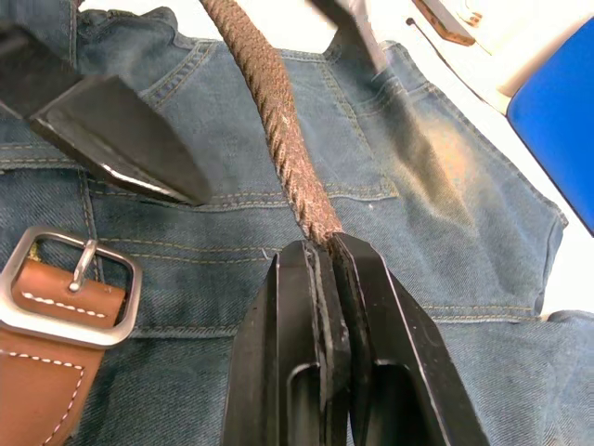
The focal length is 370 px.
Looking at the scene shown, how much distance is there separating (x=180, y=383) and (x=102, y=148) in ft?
0.265

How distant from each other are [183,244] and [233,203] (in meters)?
0.035

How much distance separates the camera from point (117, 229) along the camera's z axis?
0.144 meters

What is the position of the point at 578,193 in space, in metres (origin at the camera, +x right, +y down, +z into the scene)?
(0.318, -0.029, 0.405)

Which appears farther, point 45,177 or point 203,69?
point 203,69

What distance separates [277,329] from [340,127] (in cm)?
24.8

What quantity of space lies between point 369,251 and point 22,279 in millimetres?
103

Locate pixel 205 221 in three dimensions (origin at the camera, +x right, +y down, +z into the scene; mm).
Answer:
(-42, 1, 167)

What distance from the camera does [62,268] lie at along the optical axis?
0.125 metres

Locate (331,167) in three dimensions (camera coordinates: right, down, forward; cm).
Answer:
(2.4, -3.5, 24.8)

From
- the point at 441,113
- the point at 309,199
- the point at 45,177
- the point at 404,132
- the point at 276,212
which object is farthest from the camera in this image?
the point at 441,113

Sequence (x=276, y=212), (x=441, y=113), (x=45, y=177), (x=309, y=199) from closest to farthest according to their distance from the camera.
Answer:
(x=309, y=199) < (x=45, y=177) < (x=276, y=212) < (x=441, y=113)

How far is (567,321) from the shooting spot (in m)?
0.265

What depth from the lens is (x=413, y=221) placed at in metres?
0.250

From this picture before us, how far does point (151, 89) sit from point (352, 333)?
194 mm

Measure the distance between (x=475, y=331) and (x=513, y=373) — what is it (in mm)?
33

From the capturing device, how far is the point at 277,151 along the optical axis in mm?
110

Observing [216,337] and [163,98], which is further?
[163,98]

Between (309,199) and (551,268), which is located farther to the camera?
(551,268)

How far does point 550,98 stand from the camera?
1.423 feet

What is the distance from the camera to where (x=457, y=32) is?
1.817ft

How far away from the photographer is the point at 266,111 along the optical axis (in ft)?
0.376

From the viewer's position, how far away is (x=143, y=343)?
127 millimetres
